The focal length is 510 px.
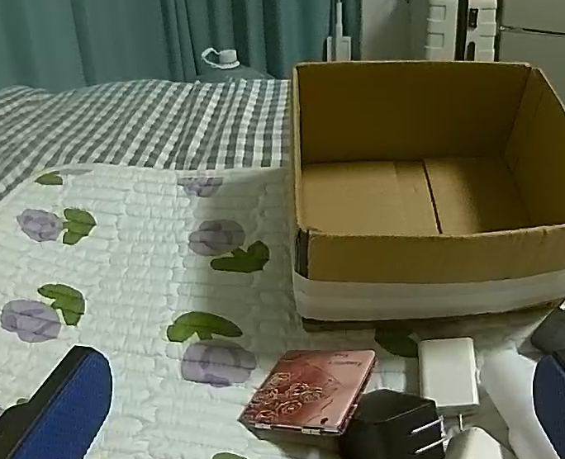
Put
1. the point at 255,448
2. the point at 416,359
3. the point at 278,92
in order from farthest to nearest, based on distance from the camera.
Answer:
the point at 278,92 → the point at 416,359 → the point at 255,448

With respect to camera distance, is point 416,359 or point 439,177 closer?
point 416,359

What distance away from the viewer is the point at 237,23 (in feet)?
7.333

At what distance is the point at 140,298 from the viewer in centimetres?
37.4

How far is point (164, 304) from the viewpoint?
14.62 inches

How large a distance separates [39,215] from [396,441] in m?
0.350

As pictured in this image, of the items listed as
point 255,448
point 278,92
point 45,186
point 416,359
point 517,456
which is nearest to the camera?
point 517,456

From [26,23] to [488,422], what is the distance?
1461mm

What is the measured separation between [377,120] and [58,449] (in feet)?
1.297

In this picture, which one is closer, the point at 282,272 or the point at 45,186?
the point at 282,272

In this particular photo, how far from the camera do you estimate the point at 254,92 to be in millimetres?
620

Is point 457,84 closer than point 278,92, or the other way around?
point 457,84

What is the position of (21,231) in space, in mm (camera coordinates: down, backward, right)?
(4, -398, -225)

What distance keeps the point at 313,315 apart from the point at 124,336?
0.442ft

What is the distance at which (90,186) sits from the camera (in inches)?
18.17

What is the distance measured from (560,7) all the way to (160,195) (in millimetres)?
1771

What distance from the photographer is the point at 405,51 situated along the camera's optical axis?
2134mm

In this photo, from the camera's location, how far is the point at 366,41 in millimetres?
2171

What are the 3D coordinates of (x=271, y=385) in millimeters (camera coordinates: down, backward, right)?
(101, -319, -8)

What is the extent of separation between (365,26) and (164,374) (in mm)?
2111

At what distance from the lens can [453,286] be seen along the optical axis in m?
0.310

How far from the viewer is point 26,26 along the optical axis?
4.047ft

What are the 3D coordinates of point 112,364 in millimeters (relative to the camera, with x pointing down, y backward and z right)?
(92, -324, -116)
